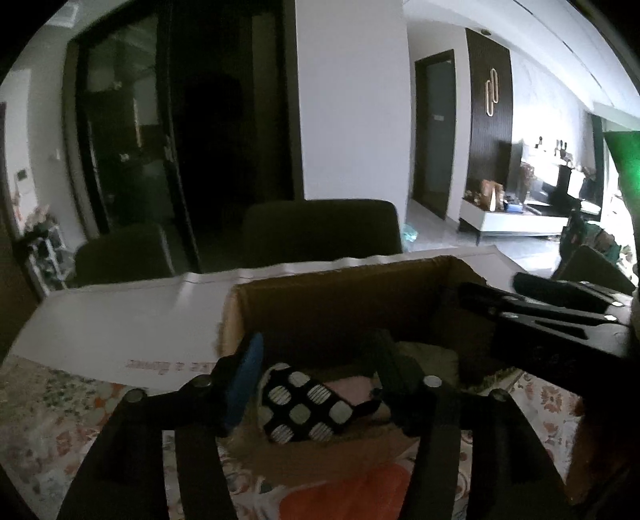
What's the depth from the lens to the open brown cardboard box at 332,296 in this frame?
0.234 meters

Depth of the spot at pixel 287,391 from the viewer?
0.197 meters

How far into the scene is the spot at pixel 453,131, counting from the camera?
2.144 meters

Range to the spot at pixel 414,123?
2.833 meters

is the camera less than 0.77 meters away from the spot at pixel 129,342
yes

